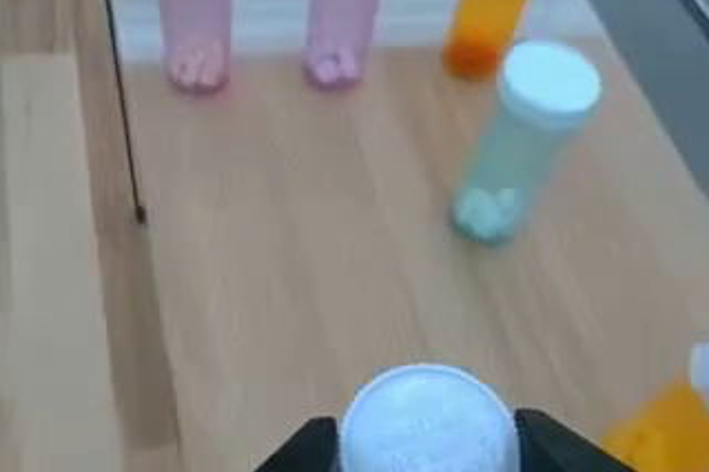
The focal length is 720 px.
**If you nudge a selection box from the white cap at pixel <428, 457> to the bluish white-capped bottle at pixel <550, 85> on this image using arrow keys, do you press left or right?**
right

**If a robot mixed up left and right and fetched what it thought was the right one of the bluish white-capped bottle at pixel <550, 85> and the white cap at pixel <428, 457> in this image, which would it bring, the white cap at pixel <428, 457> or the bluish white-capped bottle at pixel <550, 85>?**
the white cap

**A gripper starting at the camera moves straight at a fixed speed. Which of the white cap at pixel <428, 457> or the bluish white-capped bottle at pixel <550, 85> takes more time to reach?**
the bluish white-capped bottle

